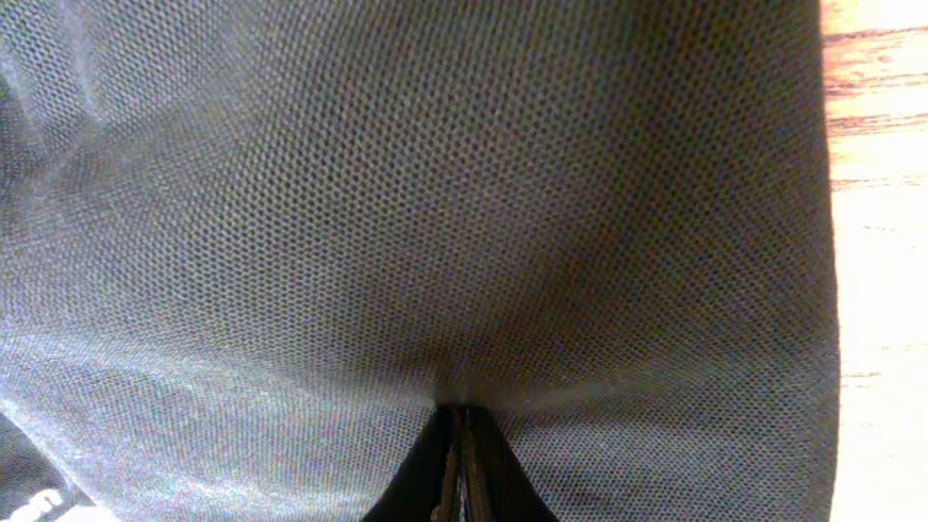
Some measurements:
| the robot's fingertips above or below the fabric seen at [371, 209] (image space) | Below. |
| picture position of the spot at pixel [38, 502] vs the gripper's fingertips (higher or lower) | Lower. |
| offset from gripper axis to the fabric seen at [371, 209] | Left: 0.6 inches and up: 1.8 inches. |
